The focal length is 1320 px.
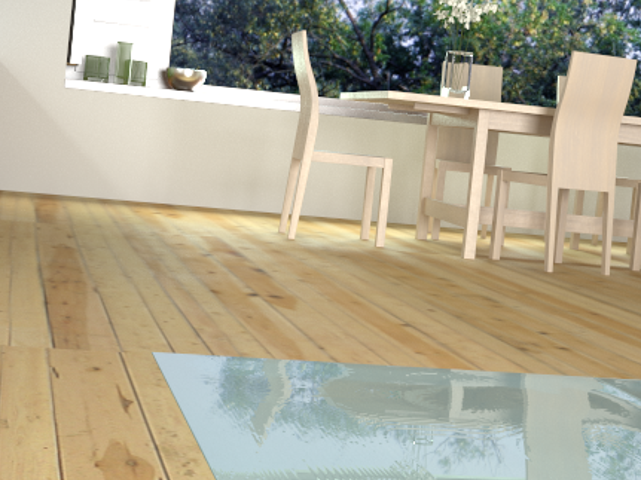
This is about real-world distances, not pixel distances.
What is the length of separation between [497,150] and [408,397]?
18.9 ft

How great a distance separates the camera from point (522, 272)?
5.89m

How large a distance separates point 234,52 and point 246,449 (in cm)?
639

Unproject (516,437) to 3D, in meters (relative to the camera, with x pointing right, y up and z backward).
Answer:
(0.38, -0.38, -2.55)

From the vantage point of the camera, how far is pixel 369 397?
279 centimetres

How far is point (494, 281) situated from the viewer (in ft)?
17.7

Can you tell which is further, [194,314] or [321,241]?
[321,241]

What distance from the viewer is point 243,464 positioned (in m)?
2.16

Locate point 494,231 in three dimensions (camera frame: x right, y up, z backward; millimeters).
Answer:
(848, 45, -6417)

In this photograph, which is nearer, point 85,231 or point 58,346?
point 58,346

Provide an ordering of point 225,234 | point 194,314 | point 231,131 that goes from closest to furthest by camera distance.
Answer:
point 194,314 → point 225,234 → point 231,131

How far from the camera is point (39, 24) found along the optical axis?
25.4ft

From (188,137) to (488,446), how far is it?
5745 millimetres

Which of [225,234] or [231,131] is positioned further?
[231,131]

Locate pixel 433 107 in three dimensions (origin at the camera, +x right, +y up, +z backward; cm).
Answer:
(55, 65, -640)

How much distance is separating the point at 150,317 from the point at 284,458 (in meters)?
1.42

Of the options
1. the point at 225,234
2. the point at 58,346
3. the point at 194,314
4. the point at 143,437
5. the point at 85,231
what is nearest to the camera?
the point at 143,437

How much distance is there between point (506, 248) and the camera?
23.5ft

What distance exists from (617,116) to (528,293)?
145 cm

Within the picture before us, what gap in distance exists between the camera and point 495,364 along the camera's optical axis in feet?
11.0

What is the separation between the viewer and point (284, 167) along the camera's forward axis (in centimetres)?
815

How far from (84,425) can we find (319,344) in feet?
3.86

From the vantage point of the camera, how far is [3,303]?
3558 mm
